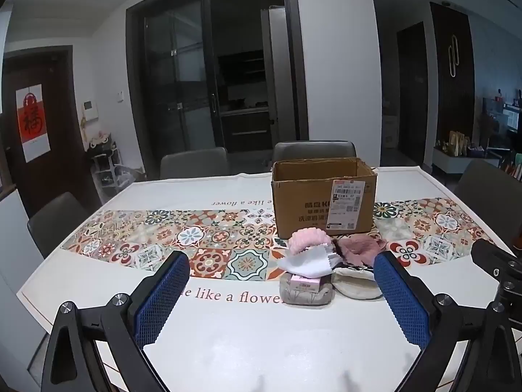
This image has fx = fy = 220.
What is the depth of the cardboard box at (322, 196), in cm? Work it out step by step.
Real size ~ 22.7 cm
Opposite edges: (273, 200), (374, 193)
Apparent size = sqrt((374 - 273)**2 + (200 - 193)**2) = 101 px
Depth = focal length * real size / apparent size = 220 * 22.7 / 101 = 49.4 cm
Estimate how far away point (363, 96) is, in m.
1.49
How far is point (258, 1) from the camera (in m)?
2.29
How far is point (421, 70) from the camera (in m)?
2.28
